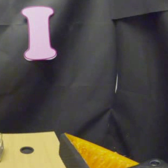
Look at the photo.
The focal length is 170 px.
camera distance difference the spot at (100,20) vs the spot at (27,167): 347 mm.
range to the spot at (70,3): 816 mm.
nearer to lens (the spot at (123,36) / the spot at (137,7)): The spot at (137,7).
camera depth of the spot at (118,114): 933 mm.
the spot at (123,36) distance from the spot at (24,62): 539 mm.
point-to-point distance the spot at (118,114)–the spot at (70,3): 721 mm.
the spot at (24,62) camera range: 820 mm.
